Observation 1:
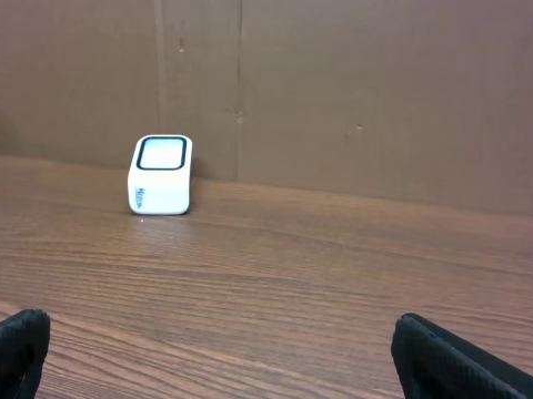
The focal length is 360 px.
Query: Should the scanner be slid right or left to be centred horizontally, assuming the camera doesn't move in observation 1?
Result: right
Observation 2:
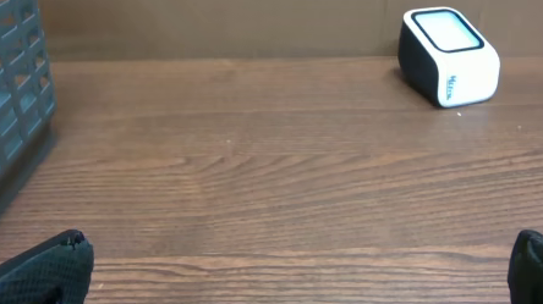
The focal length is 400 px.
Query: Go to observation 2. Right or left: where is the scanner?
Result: right
